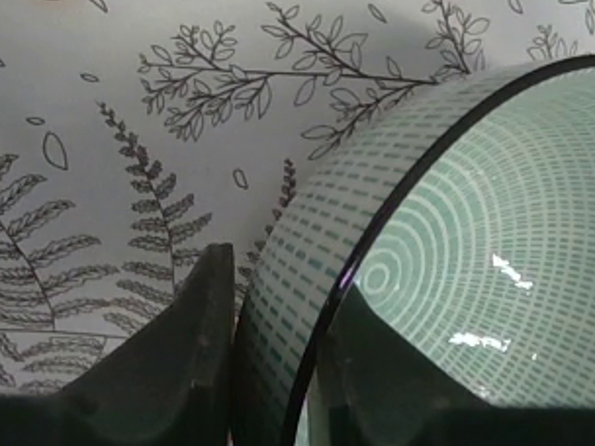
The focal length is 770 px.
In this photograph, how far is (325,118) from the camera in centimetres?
17.2

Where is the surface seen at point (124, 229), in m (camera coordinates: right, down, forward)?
(-0.037, 0.001, 0.162)

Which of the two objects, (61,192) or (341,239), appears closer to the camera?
(341,239)

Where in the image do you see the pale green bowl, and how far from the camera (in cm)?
[537,235], 15.6 cm

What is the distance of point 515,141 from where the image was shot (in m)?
0.14

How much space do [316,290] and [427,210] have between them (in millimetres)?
61

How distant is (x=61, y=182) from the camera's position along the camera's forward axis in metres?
0.15

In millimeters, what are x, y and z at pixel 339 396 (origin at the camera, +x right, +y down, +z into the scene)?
(4, 17, 79)

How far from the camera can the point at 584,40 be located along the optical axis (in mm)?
193

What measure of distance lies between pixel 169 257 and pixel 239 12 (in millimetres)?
55

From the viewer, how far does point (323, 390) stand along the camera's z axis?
0.09m

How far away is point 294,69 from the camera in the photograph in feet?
0.54

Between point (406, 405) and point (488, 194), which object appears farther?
point (488, 194)

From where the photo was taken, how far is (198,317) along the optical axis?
0.10 meters

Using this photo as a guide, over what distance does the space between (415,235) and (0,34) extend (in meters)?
0.09

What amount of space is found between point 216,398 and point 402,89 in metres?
0.11

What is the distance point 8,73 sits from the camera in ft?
0.47

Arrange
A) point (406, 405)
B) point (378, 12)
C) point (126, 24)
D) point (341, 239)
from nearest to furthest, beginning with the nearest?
point (406, 405) < point (341, 239) < point (126, 24) < point (378, 12)
